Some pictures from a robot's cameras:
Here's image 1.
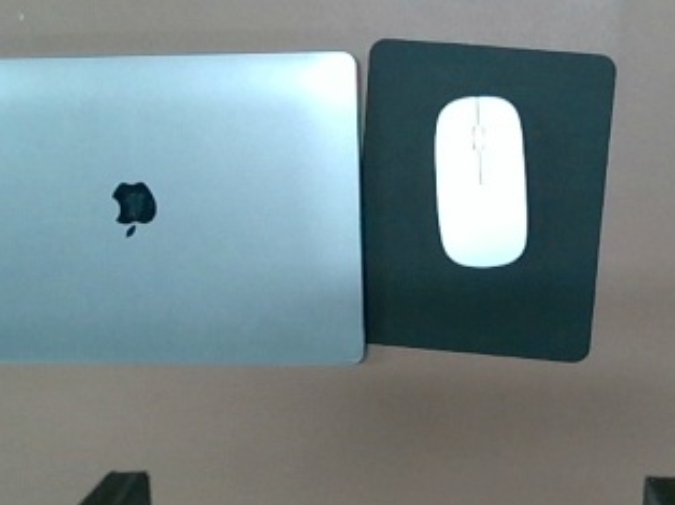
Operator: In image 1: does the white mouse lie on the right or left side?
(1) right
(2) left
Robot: 1
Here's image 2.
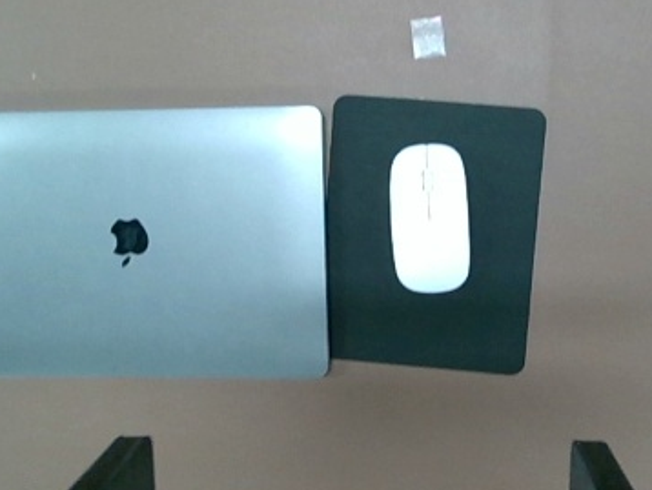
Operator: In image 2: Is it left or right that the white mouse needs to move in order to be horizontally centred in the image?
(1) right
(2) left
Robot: 2
